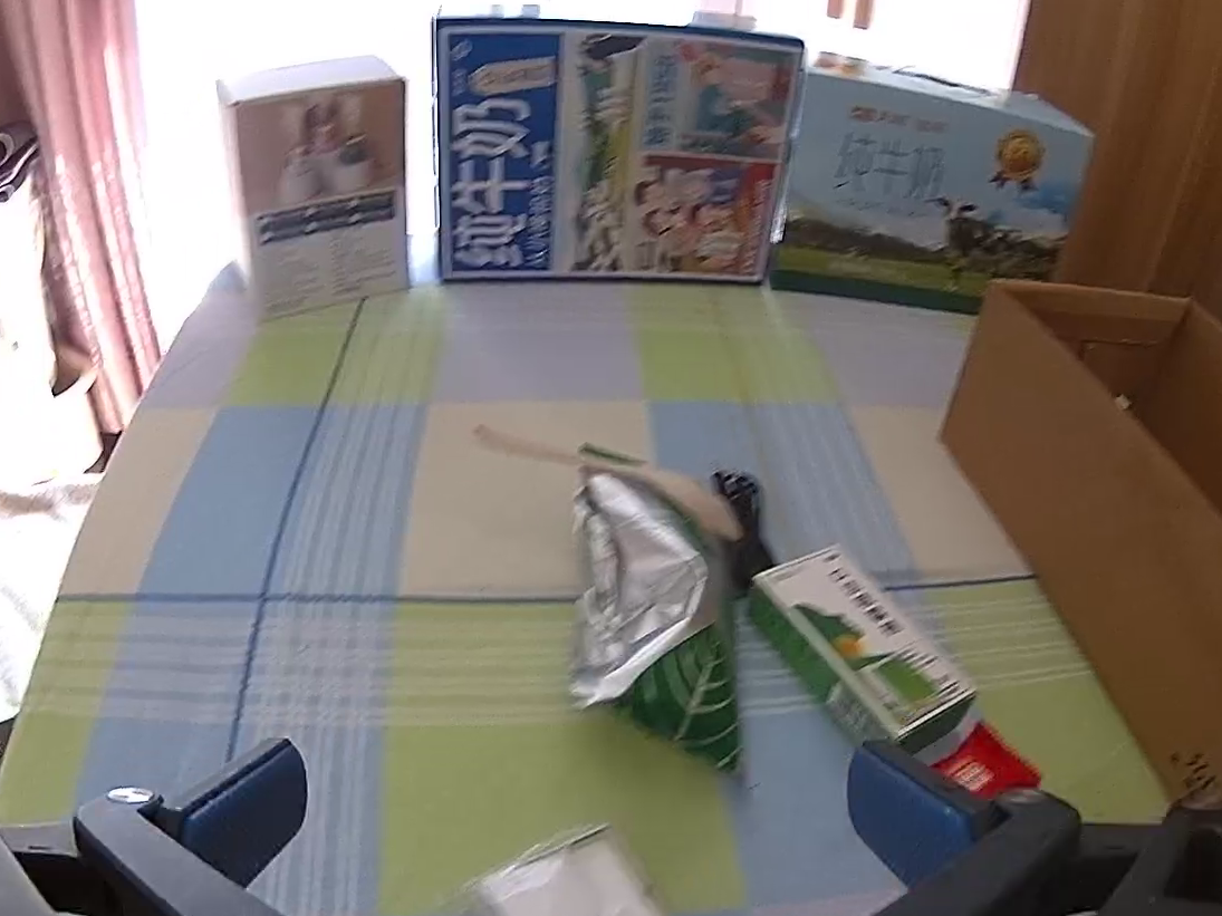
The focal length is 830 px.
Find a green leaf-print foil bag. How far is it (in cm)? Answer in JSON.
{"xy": [653, 658], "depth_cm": 34.8}
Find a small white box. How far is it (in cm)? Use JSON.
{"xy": [313, 140], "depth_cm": 52.7}
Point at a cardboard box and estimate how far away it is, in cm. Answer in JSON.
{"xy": [926, 190], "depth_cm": 61.3}
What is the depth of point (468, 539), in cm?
45.4
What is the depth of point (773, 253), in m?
0.67
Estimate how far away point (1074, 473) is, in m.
0.41
